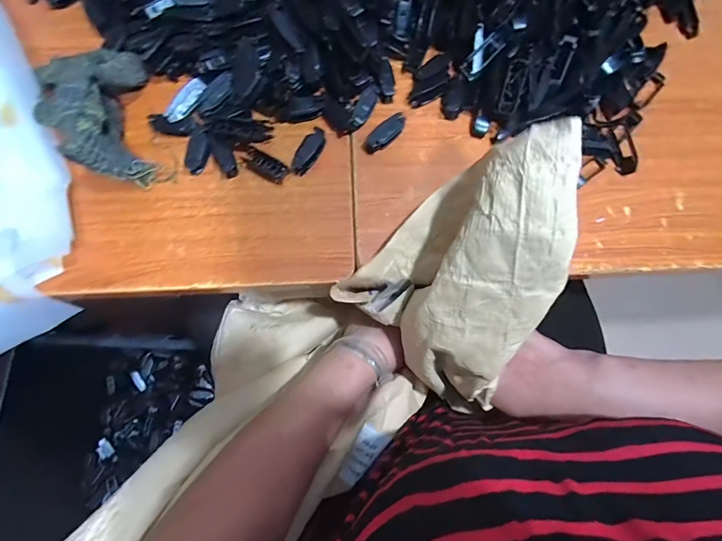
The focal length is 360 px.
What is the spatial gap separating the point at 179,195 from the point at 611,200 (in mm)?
438

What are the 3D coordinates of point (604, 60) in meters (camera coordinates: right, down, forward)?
(0.242, -0.209, 0.362)

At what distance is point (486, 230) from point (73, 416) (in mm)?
1038

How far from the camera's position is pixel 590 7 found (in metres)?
0.364

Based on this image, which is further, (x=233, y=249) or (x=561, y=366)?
(x=233, y=249)

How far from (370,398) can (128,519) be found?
215 millimetres

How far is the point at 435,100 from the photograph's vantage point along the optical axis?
0.393 meters

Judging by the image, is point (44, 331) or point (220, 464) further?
point (44, 331)

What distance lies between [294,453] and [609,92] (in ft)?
1.482

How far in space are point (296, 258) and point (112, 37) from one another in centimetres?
31.6

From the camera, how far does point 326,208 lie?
14.37 inches

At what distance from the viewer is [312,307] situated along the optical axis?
17.65 inches

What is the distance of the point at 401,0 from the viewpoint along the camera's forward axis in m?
0.376

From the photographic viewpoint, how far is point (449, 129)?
38.3 centimetres

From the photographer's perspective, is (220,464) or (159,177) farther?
(159,177)

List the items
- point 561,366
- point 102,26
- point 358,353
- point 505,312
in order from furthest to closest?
point 102,26 > point 358,353 > point 561,366 > point 505,312

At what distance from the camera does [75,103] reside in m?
0.303

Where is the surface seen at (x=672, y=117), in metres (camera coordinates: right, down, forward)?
(0.335, -0.164, 0.391)

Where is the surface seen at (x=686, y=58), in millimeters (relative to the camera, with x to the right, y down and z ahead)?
(361, -235, 403)

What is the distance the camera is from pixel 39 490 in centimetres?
72.3

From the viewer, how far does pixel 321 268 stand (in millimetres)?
354

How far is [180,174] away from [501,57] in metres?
0.337

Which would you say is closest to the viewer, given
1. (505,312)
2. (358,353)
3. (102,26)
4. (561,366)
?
(505,312)
